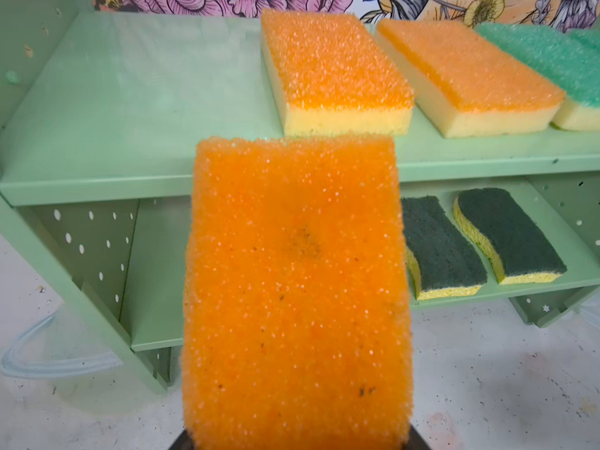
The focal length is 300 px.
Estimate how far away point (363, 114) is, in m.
0.158
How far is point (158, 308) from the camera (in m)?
0.261
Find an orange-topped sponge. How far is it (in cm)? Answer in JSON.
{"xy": [480, 94], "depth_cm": 16.5}
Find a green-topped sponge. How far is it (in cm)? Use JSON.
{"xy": [444, 264], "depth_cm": 28.7}
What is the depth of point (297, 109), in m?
0.151
